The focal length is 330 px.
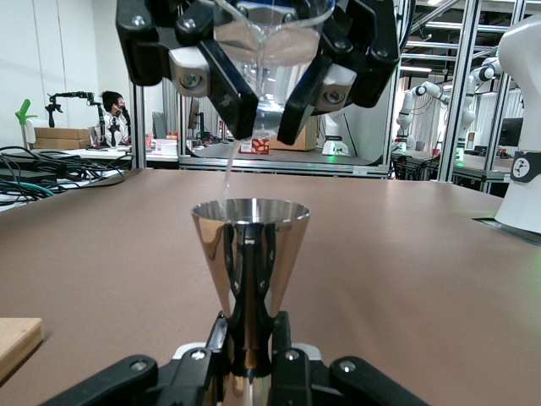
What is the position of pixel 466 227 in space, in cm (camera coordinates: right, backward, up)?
(37.6, -63.5, -4.1)

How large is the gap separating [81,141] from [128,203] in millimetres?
1765

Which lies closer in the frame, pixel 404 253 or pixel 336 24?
pixel 336 24

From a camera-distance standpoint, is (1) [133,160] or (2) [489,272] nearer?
(2) [489,272]

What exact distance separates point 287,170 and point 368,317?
1.484m

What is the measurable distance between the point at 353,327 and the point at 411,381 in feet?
0.218

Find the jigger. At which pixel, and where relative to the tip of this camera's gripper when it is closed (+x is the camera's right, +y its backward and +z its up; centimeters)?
(251, 245), offset (0.3, 5.5, 4.9)

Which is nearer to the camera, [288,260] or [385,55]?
[288,260]

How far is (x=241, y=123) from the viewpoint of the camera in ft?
0.570

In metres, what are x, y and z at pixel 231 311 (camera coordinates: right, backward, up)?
(-0.016, -0.125, -0.040)

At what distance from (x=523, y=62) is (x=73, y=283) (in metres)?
0.815

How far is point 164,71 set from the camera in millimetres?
181

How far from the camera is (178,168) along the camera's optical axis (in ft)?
5.752

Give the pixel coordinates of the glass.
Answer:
[270, 38]

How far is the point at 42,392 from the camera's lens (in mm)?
201

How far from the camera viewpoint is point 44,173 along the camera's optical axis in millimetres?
861

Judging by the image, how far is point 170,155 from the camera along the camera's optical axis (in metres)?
1.814

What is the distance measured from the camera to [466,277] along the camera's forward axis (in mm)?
405

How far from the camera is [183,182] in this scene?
100.0 cm
